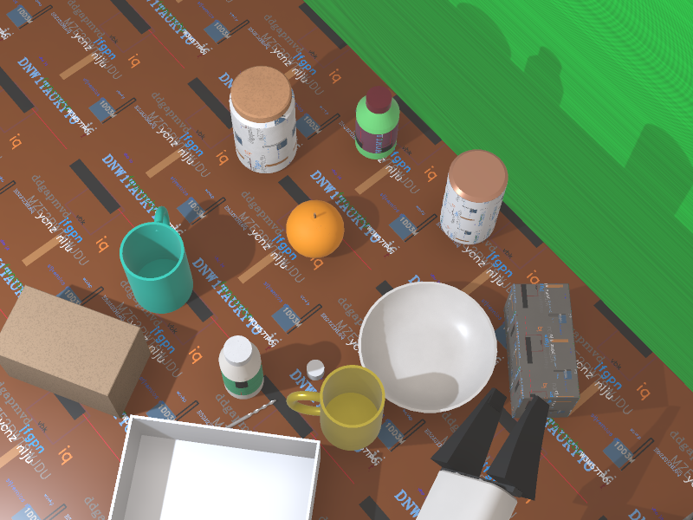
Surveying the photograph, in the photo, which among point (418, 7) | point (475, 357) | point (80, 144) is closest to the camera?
point (475, 357)

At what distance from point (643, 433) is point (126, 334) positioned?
58.0 centimetres

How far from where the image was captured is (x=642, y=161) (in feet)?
5.467

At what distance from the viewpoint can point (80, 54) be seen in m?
1.555

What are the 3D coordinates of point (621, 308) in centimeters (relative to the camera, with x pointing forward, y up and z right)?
(200.3, -8.0, 44.8)

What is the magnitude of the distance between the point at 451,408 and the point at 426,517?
0.604ft

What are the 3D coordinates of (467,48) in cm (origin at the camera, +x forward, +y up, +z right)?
(187.1, 32.1, 18.4)

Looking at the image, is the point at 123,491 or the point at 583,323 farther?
the point at 583,323

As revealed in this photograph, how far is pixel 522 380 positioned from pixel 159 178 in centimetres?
50.3

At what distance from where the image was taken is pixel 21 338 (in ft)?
4.306

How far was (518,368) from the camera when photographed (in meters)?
1.324

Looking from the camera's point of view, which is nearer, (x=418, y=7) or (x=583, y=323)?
(x=583, y=323)

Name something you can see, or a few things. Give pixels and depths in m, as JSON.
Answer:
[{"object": "bowl", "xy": [428, 346], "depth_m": 1.403}, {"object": "mug", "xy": [347, 406], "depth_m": 1.374}]

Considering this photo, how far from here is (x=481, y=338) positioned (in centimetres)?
139.0

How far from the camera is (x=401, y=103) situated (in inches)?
60.37

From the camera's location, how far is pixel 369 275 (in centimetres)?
144.1

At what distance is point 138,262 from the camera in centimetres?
141.5

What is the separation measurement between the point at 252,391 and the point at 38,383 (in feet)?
0.778
